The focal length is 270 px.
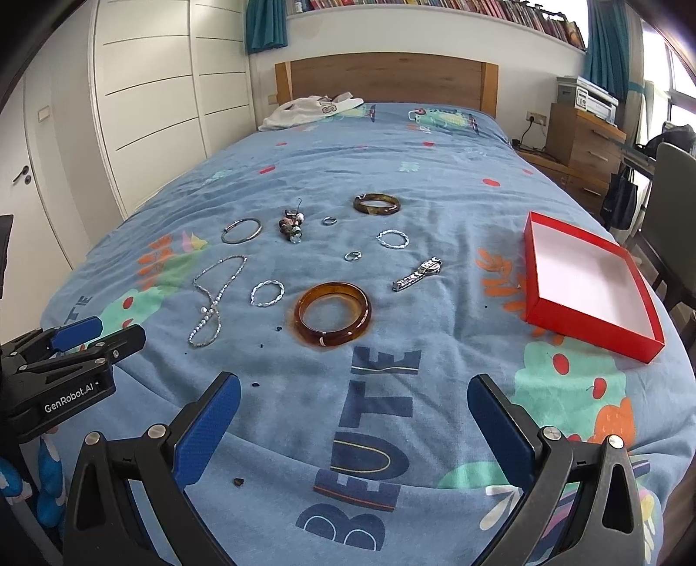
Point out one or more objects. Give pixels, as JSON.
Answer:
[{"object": "shelf", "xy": [435, 11]}]

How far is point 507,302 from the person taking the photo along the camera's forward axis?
26.1 centimetres

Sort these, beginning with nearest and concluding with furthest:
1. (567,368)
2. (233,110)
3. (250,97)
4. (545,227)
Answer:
(567,368)
(545,227)
(233,110)
(250,97)

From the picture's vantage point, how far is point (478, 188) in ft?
1.612

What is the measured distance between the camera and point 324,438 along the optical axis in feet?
0.613

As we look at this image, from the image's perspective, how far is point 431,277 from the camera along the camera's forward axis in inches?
11.40

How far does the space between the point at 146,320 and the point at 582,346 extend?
1.684 feet

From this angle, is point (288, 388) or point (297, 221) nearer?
point (288, 388)

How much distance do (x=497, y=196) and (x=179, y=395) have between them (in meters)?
0.601

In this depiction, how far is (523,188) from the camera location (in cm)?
52.1

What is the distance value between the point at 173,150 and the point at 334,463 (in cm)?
161.1

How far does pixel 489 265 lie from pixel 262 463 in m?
0.321

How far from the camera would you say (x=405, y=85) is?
4.466 feet

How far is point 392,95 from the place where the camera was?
4.694ft

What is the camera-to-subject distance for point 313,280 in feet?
0.994

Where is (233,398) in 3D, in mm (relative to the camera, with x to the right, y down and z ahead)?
(-50, 42, 98)

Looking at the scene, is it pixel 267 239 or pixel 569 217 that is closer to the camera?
pixel 267 239

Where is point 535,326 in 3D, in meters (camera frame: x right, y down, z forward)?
(0.191, 0.031, 0.236)
